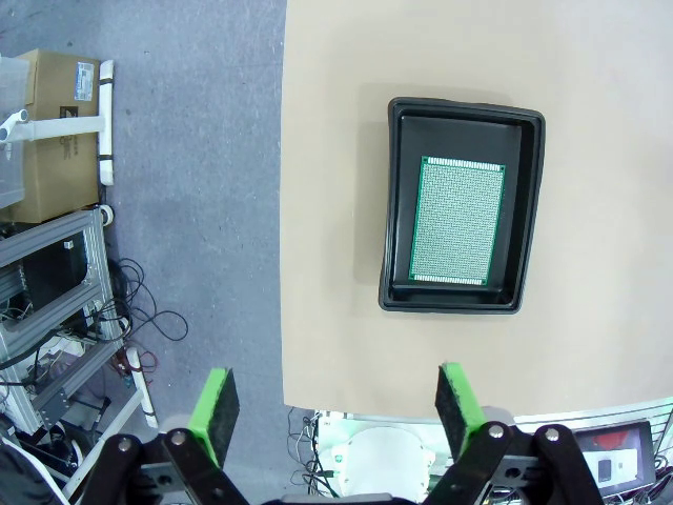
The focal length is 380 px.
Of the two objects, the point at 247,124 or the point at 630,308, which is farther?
the point at 247,124

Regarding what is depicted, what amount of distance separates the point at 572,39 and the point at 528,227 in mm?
197

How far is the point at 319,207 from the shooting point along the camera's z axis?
35.6 cm

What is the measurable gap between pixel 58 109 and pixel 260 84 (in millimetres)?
719

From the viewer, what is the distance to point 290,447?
5.422ft

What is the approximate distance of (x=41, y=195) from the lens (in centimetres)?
97.4

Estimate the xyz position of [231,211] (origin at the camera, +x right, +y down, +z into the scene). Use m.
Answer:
(-0.370, -0.156, 1.286)

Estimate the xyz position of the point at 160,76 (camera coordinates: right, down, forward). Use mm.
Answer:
(-633, -643, 1142)

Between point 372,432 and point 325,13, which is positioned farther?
point 372,432

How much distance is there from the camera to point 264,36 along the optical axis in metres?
1.073

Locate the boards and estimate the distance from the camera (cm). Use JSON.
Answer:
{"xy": [455, 219], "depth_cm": 34.4}

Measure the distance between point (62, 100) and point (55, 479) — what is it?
1.407m

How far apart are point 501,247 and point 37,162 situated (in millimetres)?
1308

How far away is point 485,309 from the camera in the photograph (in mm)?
342

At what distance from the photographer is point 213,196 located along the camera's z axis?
4.175ft

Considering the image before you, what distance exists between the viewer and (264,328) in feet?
4.691

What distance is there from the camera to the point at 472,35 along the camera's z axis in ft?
0.943

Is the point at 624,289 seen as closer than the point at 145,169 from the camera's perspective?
Yes
